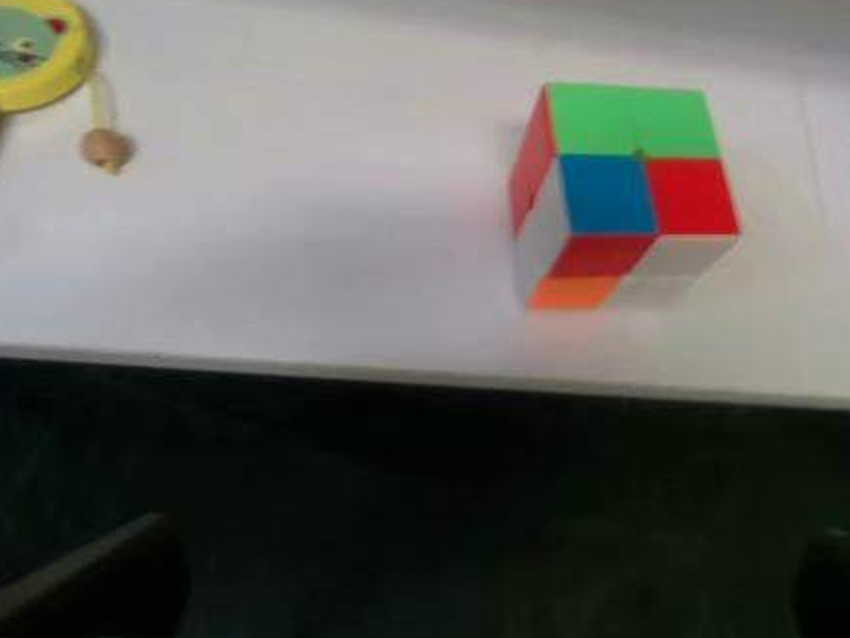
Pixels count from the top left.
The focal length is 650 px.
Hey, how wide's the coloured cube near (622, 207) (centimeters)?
I'd say 7 centimeters.
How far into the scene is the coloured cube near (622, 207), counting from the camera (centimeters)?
17 centimeters.
